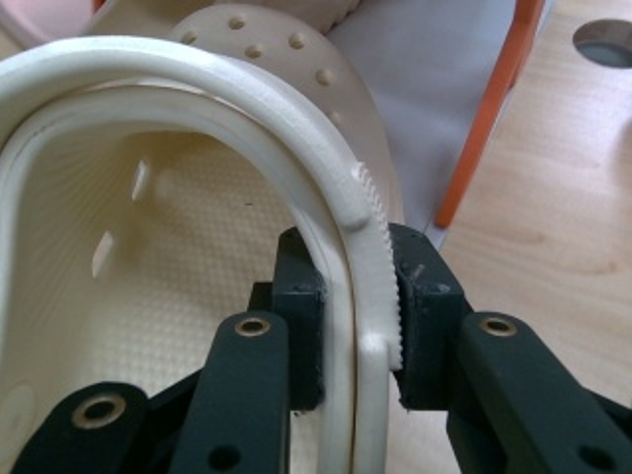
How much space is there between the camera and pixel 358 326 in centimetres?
8.0

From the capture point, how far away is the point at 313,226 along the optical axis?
8.2 centimetres

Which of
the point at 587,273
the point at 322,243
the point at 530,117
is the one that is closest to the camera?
the point at 322,243

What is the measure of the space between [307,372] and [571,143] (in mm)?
231

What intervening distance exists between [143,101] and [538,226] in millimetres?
199

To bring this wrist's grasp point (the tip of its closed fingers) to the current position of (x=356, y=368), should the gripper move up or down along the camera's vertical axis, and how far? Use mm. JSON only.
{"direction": "down", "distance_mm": 18}

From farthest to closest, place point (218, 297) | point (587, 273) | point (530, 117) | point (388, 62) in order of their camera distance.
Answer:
point (388, 62) → point (530, 117) → point (587, 273) → point (218, 297)

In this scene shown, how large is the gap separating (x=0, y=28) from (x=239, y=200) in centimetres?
34.9

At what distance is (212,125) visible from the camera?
0.080m

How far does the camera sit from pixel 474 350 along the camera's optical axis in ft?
0.218

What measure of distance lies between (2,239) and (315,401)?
7.4 cm

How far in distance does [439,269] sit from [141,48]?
0.221ft

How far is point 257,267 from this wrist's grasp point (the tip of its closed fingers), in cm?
6.3

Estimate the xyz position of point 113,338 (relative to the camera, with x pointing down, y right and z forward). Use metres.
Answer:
(0.037, -0.073, 0.155)

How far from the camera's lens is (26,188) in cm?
9.0

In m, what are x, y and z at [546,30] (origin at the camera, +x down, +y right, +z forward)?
(-0.140, 0.156, 0.289)

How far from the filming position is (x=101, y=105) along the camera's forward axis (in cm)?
8.2

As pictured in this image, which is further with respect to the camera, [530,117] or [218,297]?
[530,117]

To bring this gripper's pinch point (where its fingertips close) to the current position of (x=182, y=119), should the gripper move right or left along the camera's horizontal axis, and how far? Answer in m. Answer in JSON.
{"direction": "left", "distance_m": 0.034}

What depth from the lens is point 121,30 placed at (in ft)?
0.809

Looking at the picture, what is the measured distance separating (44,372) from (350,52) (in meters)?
0.253

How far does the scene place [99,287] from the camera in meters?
0.148

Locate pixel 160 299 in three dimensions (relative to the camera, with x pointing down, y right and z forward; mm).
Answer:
(24, -59, 163)

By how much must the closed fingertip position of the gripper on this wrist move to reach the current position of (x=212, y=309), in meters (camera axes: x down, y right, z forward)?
(0.021, -0.048, 0.051)

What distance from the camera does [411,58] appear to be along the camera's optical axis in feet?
0.912

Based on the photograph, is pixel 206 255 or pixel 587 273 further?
pixel 587 273

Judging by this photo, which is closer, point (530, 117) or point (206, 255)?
point (206, 255)
